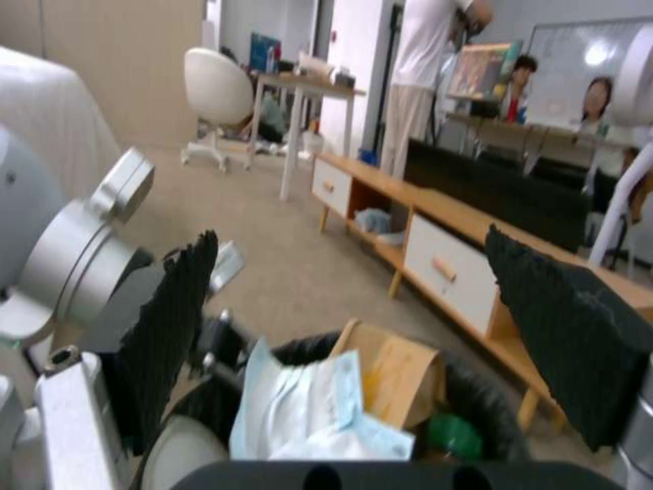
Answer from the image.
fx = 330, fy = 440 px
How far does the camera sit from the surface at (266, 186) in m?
3.08
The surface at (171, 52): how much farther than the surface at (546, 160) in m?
0.92
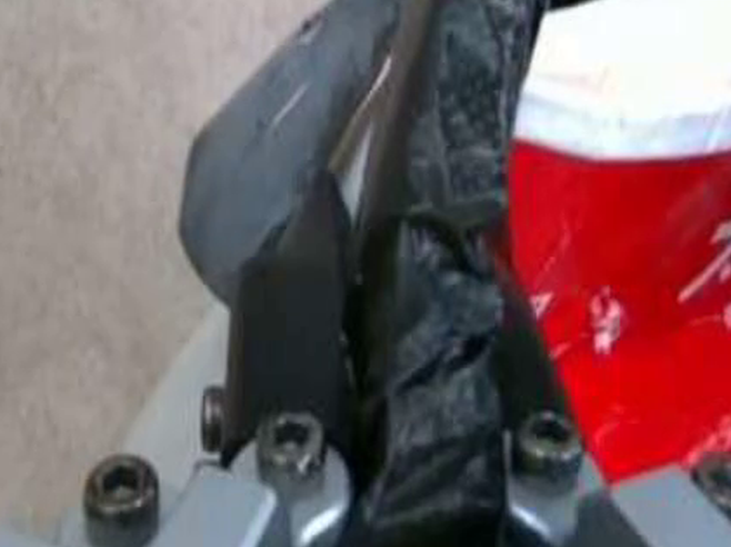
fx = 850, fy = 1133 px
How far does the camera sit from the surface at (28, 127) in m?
0.61
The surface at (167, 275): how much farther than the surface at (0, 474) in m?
0.17
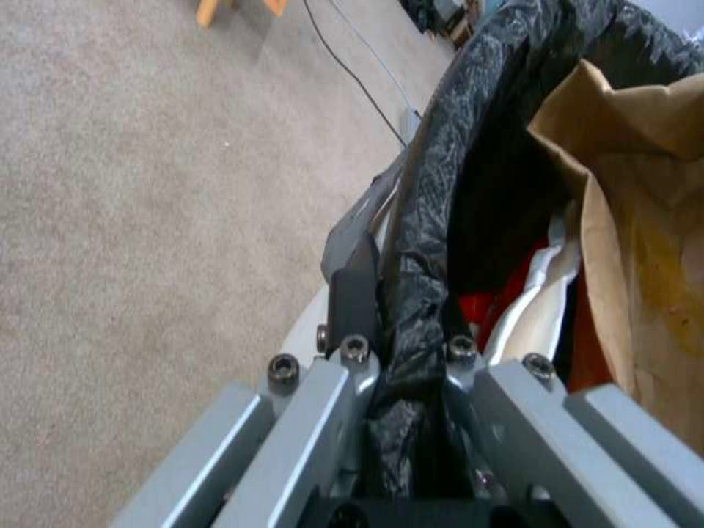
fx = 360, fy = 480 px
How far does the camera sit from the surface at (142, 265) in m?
0.53
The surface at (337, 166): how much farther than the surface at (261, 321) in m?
0.41
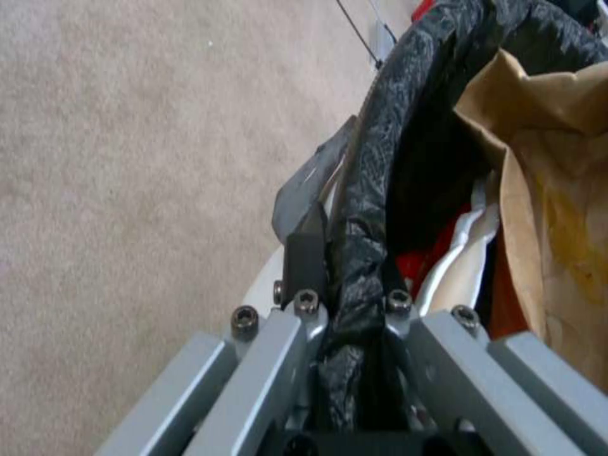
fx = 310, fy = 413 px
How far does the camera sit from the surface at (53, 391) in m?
0.36
